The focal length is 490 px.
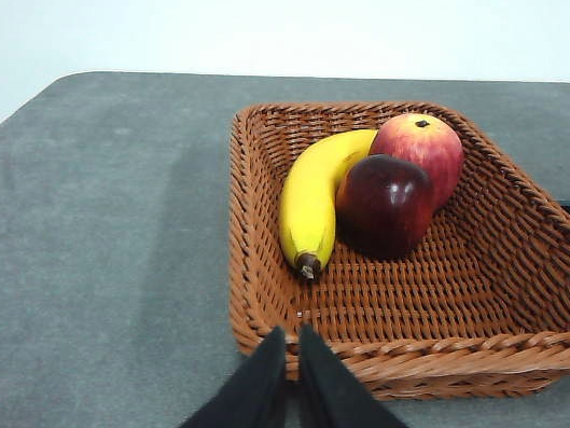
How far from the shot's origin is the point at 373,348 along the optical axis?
0.194 meters

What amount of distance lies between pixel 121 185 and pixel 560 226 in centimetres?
33.4

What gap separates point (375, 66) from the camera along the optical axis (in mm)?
707

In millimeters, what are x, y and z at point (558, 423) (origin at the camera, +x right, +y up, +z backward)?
(133, -102, -235)

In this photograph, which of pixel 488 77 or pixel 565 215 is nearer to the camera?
pixel 565 215

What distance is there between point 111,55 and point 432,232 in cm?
53.6

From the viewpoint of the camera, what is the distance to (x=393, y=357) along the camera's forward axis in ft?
0.633

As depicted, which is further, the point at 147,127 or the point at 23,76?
the point at 23,76

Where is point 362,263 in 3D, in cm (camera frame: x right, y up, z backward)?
(5.1, -3.3, -32.2)

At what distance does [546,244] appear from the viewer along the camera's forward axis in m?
0.279

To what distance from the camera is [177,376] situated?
0.253m

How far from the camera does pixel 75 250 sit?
0.344m

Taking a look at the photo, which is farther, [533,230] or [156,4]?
[156,4]

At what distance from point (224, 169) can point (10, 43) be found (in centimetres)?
42.7

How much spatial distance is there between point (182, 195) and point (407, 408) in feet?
0.830

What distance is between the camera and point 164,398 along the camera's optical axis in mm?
242

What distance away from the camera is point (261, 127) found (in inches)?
16.24

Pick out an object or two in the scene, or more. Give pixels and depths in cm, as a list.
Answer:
- red-orange fruit (422, 146): 33.6 cm
- maroon fruit (387, 203): 29.8 cm
- banana (311, 201): 31.4 cm
